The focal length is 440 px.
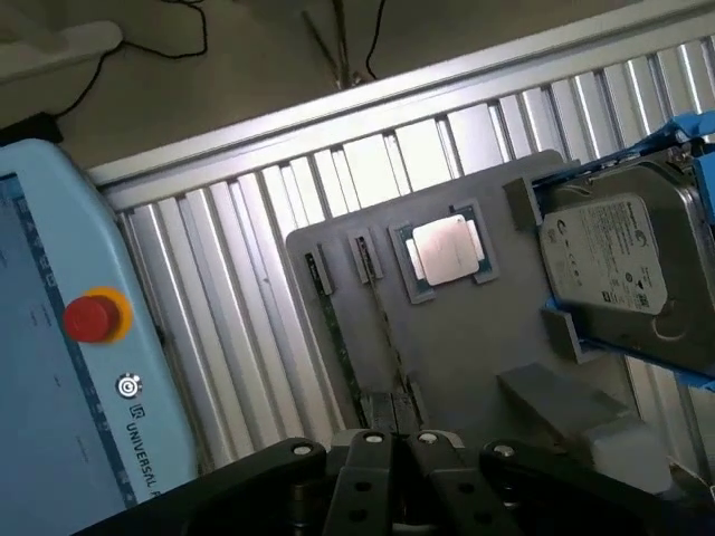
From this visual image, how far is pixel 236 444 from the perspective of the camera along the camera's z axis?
332 mm

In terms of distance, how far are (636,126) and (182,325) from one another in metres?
0.370

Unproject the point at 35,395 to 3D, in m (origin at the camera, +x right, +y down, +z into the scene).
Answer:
(-0.218, 0.083, 0.295)

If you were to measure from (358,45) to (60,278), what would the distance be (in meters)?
1.065

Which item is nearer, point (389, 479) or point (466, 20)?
point (389, 479)

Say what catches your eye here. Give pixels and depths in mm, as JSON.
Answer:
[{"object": "ram", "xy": [341, 336], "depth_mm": 320}, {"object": "blue teach pendant", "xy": [67, 370], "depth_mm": 293}, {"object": "grey holder", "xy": [469, 347], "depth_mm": 319}]

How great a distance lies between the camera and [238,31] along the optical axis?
115.9 centimetres

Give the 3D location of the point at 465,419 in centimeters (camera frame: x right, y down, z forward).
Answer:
(7.9, 10.7, 32.0)

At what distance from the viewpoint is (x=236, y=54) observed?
1.161 m

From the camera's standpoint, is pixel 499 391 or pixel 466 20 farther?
pixel 466 20

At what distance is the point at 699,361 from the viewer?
19.1 cm

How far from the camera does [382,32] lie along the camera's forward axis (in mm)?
1139

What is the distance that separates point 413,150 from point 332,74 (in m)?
0.946

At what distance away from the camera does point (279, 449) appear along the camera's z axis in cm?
10.0

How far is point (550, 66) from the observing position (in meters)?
0.320

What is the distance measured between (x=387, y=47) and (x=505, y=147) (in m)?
0.957

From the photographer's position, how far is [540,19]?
113.4 centimetres

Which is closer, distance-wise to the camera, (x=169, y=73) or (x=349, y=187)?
(x=349, y=187)
